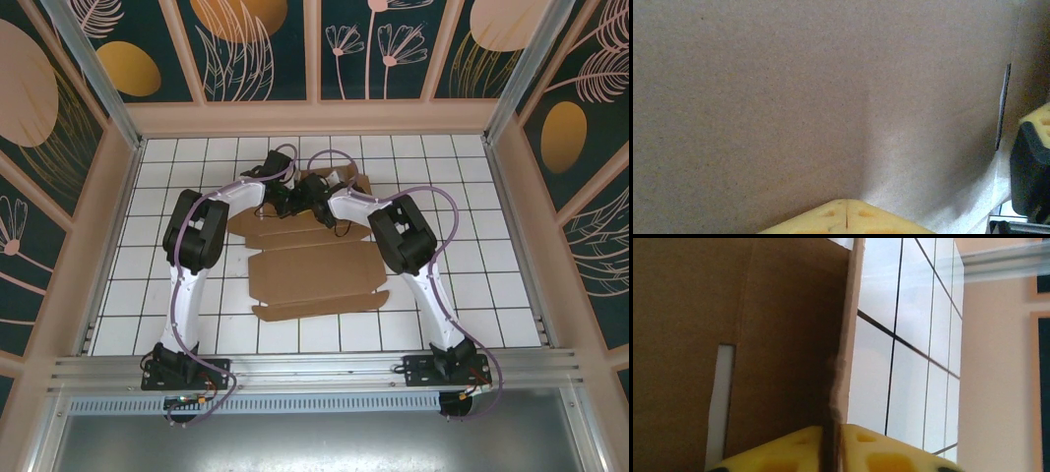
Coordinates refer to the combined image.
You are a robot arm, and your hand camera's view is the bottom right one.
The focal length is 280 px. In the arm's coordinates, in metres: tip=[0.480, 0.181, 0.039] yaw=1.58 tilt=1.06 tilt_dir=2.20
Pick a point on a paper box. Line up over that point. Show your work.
Paper box: pixel (673, 307)
Going straight down, the gripper lands at: (782, 430)
Offset right in the picture ≈ -0.042 m
Offset up in the picture ≈ 0.042 m
Picture right, in the arm's axes = (cos(yaw), sin(yaw)) = (cos(1.58), sin(1.58)) = (-0.009, 1.000)
Picture up, in the arm's axes = (-sin(yaw), cos(yaw)) = (-1.000, -0.009)
Move = offset right * picture right + offset up * picture up = -0.042 * (-0.009, 1.000) + 0.042 * (-1.000, -0.009) = (-0.042, -0.042) m
New position = tip + move = (0.480, 0.181) + (-0.042, -0.042) = (0.438, 0.139) m
Distance to move = sqrt((-0.042)^2 + (-0.042)^2) = 0.059 m
Lined up to begin with (within 0.02 m)? 0.059 >= 0.02, so no
